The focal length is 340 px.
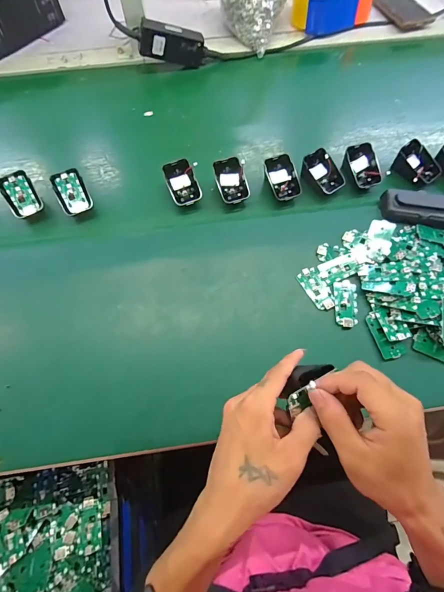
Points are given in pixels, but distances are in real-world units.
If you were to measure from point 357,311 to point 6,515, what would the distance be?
0.542 metres

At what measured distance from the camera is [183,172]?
51.5 centimetres

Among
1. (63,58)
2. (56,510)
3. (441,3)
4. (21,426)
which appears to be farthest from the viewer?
(441,3)

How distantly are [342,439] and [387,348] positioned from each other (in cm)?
21.3

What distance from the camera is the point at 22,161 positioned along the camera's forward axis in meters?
0.563

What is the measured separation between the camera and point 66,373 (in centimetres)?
42.2

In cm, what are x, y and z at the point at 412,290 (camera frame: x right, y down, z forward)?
(25.1, -0.8, 44.3)

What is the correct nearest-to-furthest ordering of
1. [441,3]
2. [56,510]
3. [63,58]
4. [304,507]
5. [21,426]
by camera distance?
[21,426], [56,510], [304,507], [63,58], [441,3]

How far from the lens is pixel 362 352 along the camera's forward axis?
440 millimetres

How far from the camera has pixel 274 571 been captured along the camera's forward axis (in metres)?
0.415

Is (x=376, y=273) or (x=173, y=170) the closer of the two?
(x=376, y=273)

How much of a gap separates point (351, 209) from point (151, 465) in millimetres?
579

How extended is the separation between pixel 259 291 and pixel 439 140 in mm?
451

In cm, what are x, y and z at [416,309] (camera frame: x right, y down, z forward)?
(25.2, 1.8, 43.5)

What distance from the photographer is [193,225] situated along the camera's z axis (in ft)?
1.688

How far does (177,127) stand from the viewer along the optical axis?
590 mm

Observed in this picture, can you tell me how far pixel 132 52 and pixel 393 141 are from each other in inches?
20.72

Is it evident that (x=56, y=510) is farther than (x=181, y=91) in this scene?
No

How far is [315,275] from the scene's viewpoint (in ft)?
1.547

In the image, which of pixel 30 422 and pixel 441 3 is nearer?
pixel 30 422

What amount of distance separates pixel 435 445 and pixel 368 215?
82.0 cm

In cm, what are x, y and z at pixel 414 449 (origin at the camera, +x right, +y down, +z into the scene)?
(13.9, 11.1, 24.3)

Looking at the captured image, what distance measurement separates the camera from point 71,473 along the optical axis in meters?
0.482
